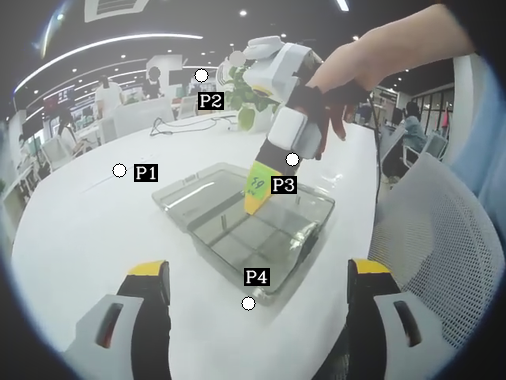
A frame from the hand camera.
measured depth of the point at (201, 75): 4.214 metres
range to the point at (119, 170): 0.363 metres
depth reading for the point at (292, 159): 0.164 metres
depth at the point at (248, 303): 0.139 metres
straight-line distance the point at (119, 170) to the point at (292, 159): 0.480 metres
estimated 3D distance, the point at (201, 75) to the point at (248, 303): 5.835 metres
